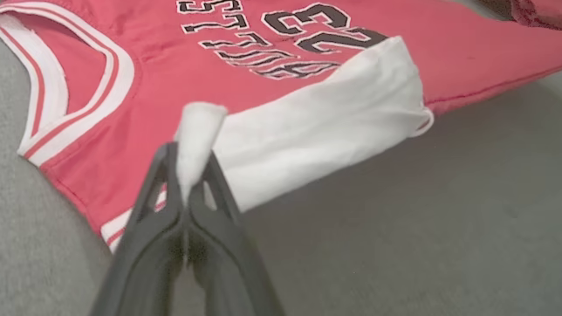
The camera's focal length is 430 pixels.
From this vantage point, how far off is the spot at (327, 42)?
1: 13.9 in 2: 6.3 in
1
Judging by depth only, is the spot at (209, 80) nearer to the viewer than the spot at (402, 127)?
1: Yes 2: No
2
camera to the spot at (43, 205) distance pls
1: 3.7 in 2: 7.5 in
2
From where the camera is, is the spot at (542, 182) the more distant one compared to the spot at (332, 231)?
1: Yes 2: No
1
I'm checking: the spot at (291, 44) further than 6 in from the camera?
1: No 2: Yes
2
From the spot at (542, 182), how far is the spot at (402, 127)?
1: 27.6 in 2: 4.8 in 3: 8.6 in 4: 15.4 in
3
